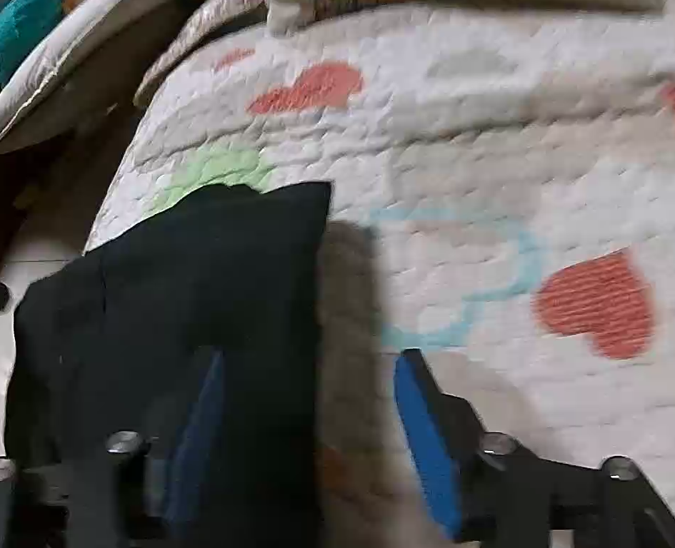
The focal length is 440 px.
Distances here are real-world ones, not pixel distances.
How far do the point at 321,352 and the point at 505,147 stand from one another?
0.518ft

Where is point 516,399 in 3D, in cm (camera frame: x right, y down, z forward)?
(7.8, 5.6, 17.6)

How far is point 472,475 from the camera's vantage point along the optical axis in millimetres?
74

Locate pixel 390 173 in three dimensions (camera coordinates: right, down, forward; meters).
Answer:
(0.032, -0.060, 0.257)

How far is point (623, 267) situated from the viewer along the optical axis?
18.6 cm

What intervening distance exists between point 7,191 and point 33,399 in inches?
44.37

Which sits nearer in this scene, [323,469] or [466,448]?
[466,448]

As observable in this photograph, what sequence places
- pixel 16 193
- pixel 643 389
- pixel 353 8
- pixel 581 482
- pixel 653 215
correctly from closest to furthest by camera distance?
pixel 581 482 → pixel 643 389 → pixel 653 215 → pixel 353 8 → pixel 16 193

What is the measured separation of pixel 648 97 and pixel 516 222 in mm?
136

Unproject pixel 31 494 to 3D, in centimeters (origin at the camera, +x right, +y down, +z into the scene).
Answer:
(-5.8, 4.5, 6.2)

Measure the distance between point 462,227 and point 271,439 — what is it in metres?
0.146

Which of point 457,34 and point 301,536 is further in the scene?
point 457,34

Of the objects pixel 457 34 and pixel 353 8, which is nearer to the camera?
pixel 457 34

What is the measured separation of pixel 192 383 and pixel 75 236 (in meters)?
1.001

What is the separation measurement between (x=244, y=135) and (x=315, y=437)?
0.757ft

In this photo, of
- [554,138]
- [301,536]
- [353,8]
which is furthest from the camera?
[353,8]

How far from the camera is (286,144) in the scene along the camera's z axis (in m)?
0.291

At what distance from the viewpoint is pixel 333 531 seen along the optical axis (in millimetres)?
165

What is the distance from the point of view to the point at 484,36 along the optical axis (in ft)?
0.965

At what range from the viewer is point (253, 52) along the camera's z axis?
373mm

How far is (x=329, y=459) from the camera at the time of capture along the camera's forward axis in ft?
0.604

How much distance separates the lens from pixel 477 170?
0.786 feet

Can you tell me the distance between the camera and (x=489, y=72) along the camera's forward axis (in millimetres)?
272
